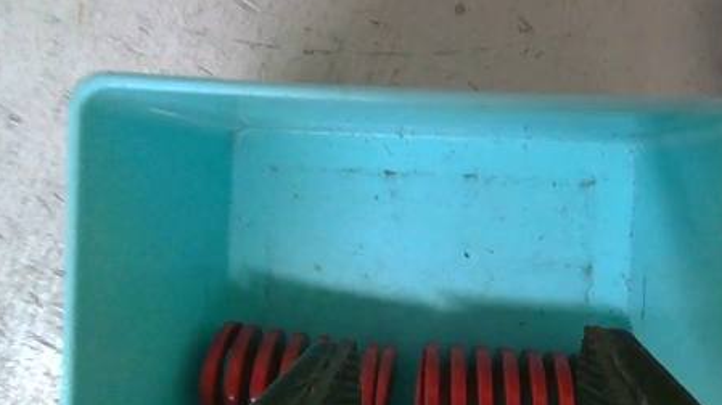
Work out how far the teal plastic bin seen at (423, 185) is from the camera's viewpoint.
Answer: Approximately 19.6 centimetres.
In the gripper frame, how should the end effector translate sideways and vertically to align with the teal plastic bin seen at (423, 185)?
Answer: Move 1.1 centimetres left and 2.6 centimetres down.
